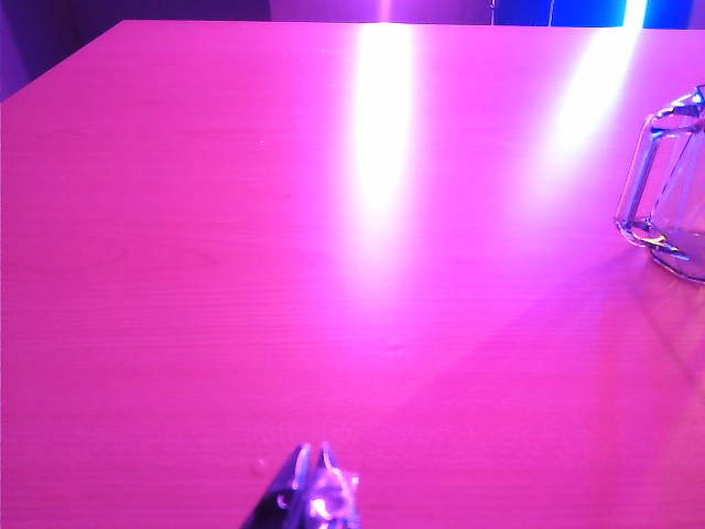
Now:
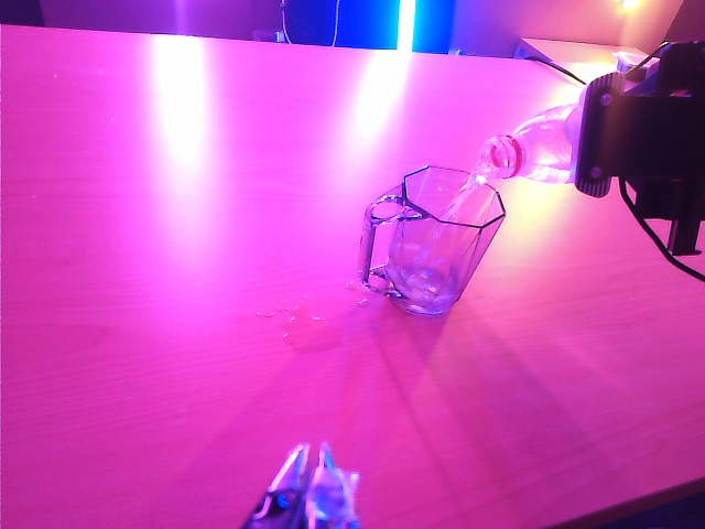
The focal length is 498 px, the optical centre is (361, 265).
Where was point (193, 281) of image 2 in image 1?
[408, 221]
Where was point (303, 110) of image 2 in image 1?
[520, 79]
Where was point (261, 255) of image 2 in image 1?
[481, 203]
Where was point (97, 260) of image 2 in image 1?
[314, 196]
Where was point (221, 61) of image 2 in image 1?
[430, 41]
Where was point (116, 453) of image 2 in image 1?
[329, 373]
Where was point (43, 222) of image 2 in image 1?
[267, 162]
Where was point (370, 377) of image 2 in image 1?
[634, 343]
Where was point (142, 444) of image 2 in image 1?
[357, 369]
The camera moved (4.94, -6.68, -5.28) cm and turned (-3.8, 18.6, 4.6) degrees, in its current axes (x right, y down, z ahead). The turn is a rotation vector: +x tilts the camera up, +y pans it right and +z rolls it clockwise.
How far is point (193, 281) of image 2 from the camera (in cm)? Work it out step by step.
In image 1: (408, 221)
Lens distortion: small
Corrected for the turn = (408, 221) rotated by (3.8, -18.6, -4.6) degrees = (239, 189)
Shift in y = 189 - 281 = -92 px
Pixels from centre = 189 - 265 = -76 px
Depth = (focal length * move down - pixels from centre * move ahead) / shift = (498 * (-6.68) - (-76) * (-5.28)) / (-92) = (-3326.64 - 401.28) / (-92) = -3727.92 / (-92) = 40.5 cm
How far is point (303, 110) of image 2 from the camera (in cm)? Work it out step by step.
In image 1: (520, 79)
Lens distortion: small
Corrected for the turn = (520, 79) rotated by (3.8, -18.6, -4.6) degrees = (339, 44)
Shift in y = 44 - 110 = -66 px
Pixels from centre = 44 - 265 = -221 px
Depth = (focal length * move down - pixels from centre * move ahead) / shift = (498 * (-6.68) - (-221) * (-5.28)) / (-66) = (-3326.64 - 1166.88) / (-66) = -4493.52 / (-66) = 68.1 cm
